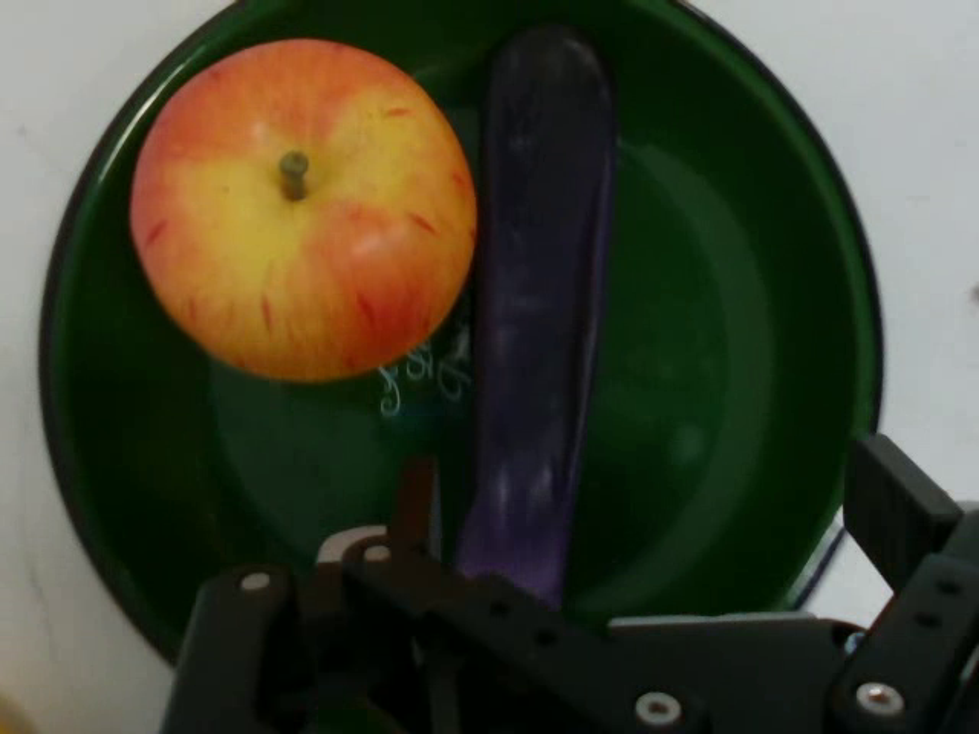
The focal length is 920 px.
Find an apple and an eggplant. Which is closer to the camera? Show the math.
Apple: pixel (303, 207), depth ~ 20.6 cm
Eggplant: pixel (543, 306), depth ~ 24.0 cm
Compare the depths: 20.6 < 24.0
Answer: apple
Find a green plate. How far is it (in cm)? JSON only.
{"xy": [748, 306], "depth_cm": 26.7}
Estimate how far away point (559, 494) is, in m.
0.233
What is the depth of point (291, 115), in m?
0.210
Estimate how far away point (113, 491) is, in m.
0.241
